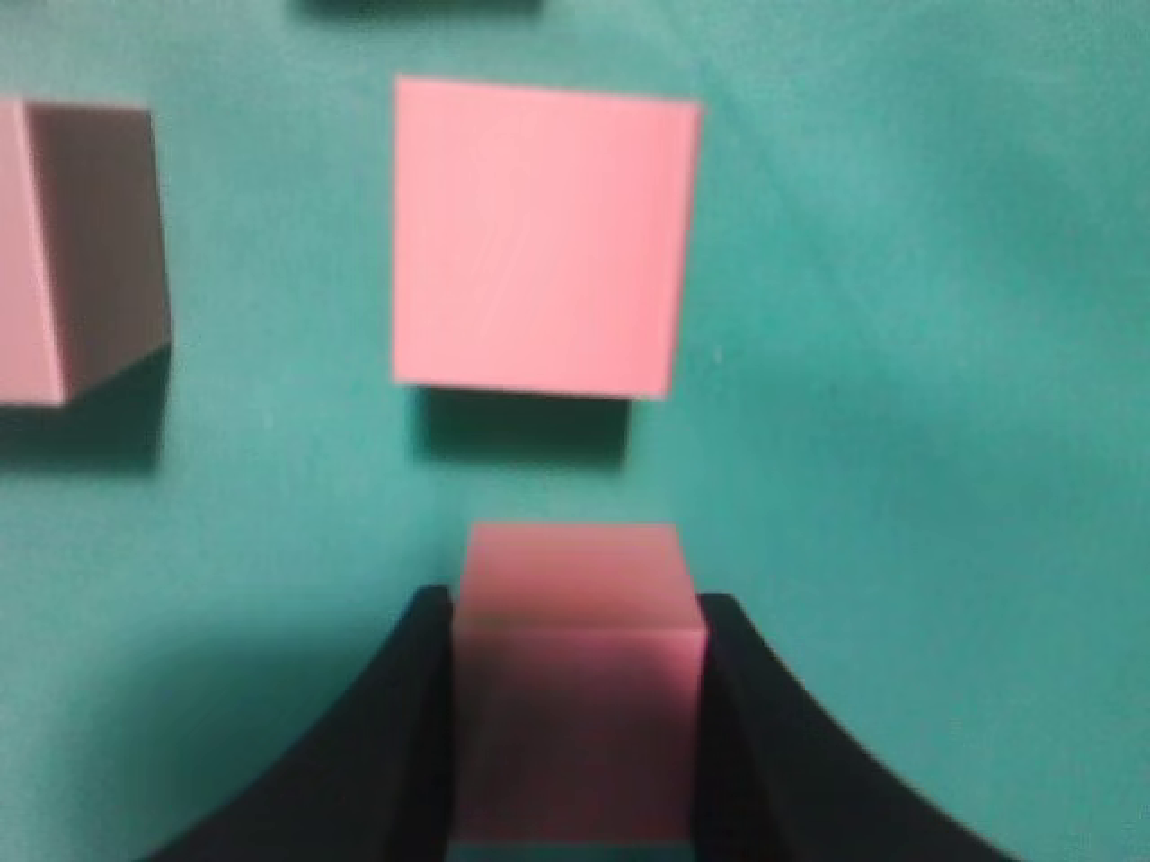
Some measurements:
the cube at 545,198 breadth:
3 centimetres
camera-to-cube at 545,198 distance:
9 centimetres
